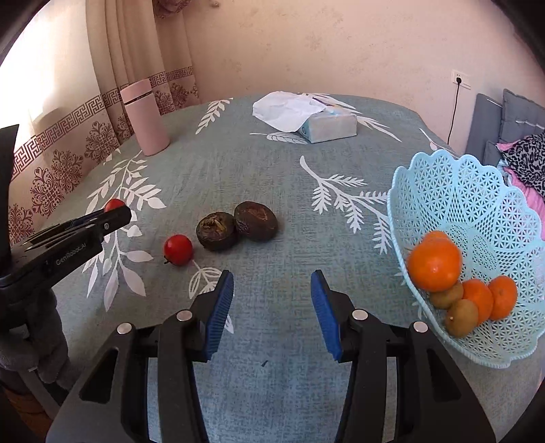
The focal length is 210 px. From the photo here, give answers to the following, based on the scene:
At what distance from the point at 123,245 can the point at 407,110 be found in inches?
24.16

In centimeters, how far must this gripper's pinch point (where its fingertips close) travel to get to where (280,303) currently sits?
2.9

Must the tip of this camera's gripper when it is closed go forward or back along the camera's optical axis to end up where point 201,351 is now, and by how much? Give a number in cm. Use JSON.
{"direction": "back", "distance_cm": 6.7}

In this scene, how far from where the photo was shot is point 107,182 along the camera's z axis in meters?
0.30

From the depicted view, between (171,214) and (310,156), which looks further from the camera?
(310,156)

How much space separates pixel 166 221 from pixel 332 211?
0.18 metres

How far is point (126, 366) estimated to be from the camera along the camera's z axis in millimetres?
44

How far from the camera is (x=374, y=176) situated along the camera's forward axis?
0.779 feet

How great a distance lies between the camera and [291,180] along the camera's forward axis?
24.4 cm

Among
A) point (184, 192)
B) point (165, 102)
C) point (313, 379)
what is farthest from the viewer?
point (165, 102)

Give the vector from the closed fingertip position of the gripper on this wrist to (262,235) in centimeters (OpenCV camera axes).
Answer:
(-0.7, -2.6, 4.9)

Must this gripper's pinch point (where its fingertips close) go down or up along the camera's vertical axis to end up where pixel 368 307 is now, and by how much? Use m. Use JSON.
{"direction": "down", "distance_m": 0.025}

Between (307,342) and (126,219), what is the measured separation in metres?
0.18

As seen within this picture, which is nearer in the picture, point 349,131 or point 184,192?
point 184,192

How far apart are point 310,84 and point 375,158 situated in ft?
2.78

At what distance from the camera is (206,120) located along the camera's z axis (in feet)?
1.40

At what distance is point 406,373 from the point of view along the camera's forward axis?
1.86 inches

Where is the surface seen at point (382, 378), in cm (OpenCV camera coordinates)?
(3.3, 4.6, 4.3)

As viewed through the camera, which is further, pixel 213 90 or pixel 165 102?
pixel 213 90

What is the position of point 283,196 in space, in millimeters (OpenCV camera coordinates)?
(15, -30, 228)

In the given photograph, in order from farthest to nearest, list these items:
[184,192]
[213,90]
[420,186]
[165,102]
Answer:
[213,90] → [165,102] → [184,192] → [420,186]

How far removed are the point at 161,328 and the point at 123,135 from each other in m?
0.66

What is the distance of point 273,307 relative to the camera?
5.75 inches

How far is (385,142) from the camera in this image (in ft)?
0.96

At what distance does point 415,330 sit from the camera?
6.0cm

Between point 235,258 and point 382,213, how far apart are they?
0.15m

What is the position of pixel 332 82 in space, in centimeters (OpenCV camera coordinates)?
(31.1, -69.9, 83.6)
